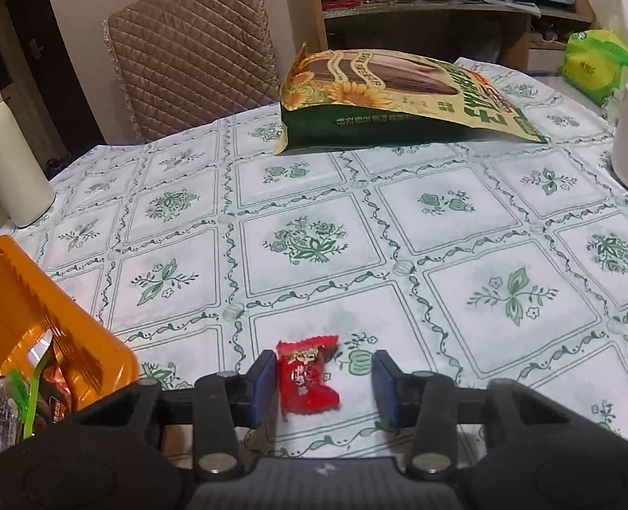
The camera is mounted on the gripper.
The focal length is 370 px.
Pick the nearer of the surface at (82,267) and the surface at (327,349). The surface at (327,349)
Say how far the surface at (82,267) is from the surface at (327,349). 0.220 meters
Could you figure out which of the surface at (308,464) and the surface at (336,29) is farther away? The surface at (336,29)
Find the depth of the surface at (280,168). 0.303 meters
Distance, the surface at (308,464) to the surface at (280,168)? 0.269 meters
